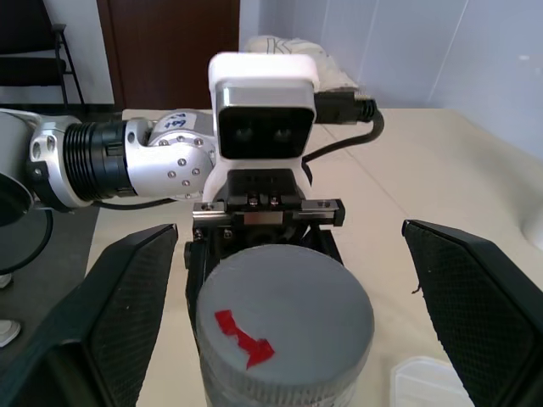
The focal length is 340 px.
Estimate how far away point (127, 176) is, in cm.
23.5
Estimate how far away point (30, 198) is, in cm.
23.3
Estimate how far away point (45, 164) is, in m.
0.223
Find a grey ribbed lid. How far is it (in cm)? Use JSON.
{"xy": [284, 314], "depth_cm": 8.0}
